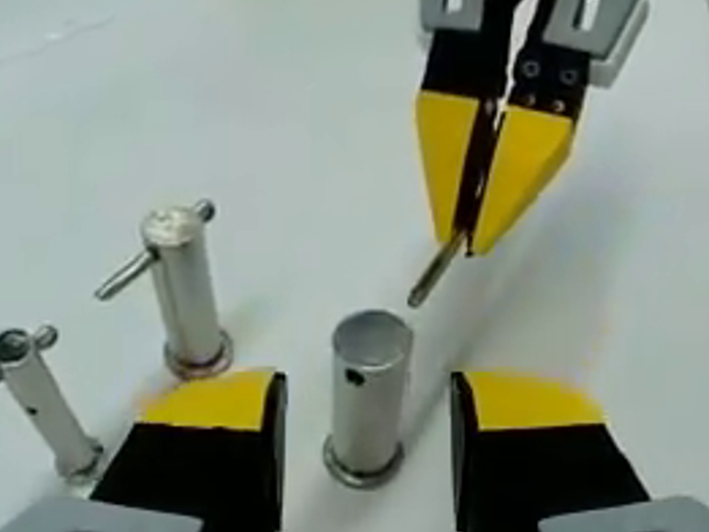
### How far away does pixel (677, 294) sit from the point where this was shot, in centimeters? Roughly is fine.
24 cm

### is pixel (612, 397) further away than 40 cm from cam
nope

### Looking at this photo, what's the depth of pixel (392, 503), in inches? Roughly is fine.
7 in

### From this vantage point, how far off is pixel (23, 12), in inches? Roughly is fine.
20 in

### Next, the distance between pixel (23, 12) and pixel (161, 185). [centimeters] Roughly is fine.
41 cm

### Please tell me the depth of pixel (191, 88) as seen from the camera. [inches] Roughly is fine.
15 in

